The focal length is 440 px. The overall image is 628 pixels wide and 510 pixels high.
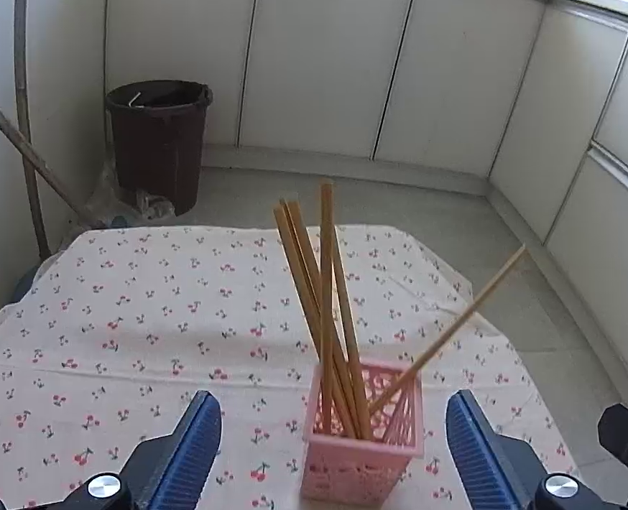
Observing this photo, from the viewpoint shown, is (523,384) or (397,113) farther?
(397,113)

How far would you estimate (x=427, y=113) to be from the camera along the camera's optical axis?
1.222 meters

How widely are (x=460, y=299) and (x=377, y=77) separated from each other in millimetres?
821

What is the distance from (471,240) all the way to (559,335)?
1.258 ft

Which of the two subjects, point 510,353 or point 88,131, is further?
point 88,131

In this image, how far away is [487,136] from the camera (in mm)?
1277

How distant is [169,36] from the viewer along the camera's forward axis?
3.326 ft

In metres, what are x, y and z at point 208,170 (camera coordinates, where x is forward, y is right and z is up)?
(1.265, -0.309, 0.250)

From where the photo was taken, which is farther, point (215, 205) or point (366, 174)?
point (366, 174)

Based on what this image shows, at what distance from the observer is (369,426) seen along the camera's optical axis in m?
0.301

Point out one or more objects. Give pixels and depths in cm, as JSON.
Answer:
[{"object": "mop handle", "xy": [20, 36], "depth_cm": 45.9}, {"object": "pink lattice holder", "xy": [363, 444], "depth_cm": 25.1}, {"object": "dark bin", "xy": [159, 137], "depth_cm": 90.4}, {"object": "cherry-print tablecloth", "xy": [136, 324], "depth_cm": 42.3}]

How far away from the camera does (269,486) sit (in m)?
0.314

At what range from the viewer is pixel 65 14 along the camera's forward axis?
733 millimetres

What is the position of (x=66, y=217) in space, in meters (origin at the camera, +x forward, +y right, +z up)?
(0.890, -0.559, 0.094)

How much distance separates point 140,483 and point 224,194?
3.730ft

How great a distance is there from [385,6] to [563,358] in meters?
0.968

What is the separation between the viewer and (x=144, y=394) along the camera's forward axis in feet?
1.195

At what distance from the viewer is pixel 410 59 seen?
1.117 meters
